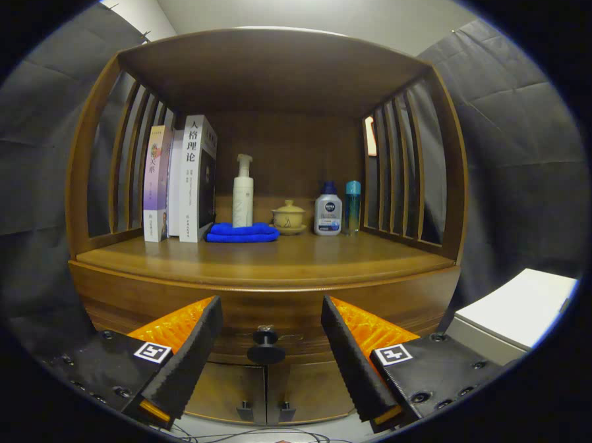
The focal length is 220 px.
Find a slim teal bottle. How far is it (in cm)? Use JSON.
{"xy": [351, 188], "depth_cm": 45.3}
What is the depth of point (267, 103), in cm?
45.8
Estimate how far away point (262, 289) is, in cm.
18.9
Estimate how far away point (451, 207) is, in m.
0.232
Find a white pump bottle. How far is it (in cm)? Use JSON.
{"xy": [243, 182], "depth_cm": 42.4}
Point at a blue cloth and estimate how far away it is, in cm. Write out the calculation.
Position in the image: (258, 233)
Opposite edges: (208, 233), (278, 232)
Apparent size = √((278 - 208)² + (233 - 232)²) = 70 px
Physical size ≈ 12.5 cm
Distance from the camera = focal length × physical size / apparent size = 220 × 12.5 / 70 = 39.3 cm
